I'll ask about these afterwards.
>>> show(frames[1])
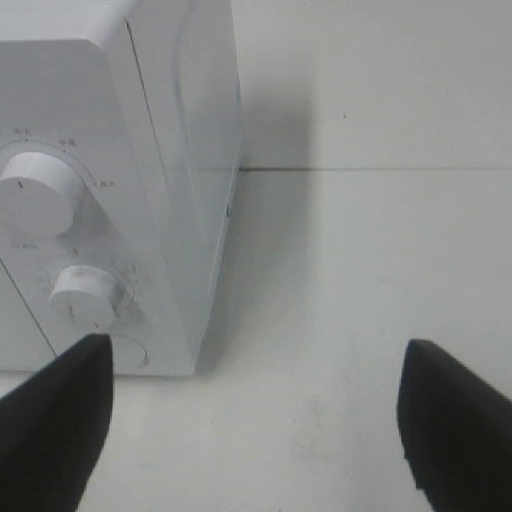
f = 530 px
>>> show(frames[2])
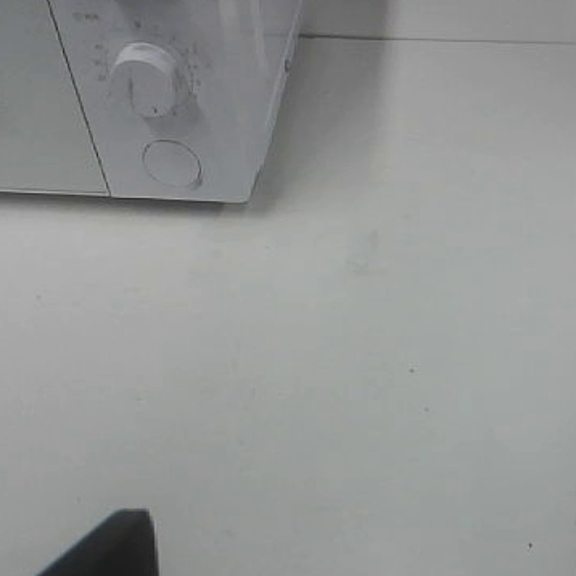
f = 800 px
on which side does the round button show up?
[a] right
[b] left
b
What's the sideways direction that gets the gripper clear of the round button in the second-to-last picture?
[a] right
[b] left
a
